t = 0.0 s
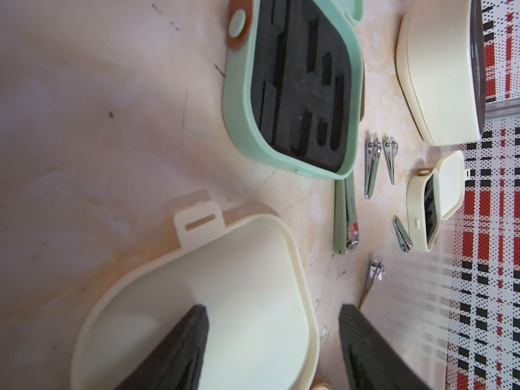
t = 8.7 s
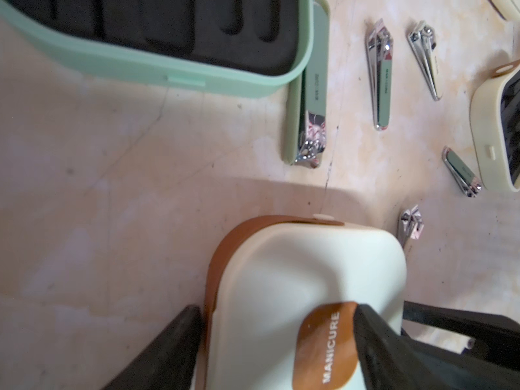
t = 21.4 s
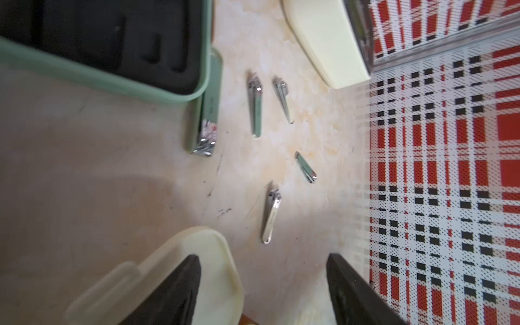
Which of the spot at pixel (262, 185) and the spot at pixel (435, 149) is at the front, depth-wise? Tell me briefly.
That would be the spot at pixel (262, 185).
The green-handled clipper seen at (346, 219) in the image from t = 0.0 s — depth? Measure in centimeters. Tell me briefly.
Around 17.4 cm.
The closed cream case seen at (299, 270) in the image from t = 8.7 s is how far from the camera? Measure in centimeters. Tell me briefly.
It's 8.9 cm away.
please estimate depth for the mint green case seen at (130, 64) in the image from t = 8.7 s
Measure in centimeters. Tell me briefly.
Looks like 7.3 cm.
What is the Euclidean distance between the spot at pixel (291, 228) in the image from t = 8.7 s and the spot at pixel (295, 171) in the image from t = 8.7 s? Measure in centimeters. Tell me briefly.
~3.9 cm
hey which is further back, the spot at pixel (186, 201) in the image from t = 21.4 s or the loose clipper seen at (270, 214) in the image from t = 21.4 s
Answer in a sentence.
The loose clipper seen at (270, 214) in the image from t = 21.4 s is farther.
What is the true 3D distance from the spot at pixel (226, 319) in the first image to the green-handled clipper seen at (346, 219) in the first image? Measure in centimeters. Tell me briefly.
My estimate is 11.4 cm.
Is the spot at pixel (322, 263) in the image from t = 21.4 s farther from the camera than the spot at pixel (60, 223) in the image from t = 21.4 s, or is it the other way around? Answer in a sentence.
The spot at pixel (322, 263) in the image from t = 21.4 s is more distant.
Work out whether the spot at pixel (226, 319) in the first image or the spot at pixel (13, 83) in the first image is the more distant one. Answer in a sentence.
That would be the spot at pixel (226, 319) in the first image.
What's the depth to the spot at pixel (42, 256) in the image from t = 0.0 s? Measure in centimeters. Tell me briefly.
7.1 cm from the camera.
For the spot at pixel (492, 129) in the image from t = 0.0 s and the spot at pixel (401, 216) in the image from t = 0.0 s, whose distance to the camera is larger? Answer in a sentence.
The spot at pixel (492, 129) in the image from t = 0.0 s is deeper.
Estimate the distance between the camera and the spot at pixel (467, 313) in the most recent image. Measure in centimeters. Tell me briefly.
Looks like 49.8 cm.
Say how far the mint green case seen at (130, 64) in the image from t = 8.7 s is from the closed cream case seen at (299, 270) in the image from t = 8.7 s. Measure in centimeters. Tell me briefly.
Just about 9.1 cm.
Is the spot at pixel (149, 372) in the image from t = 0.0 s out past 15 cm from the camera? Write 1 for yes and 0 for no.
0
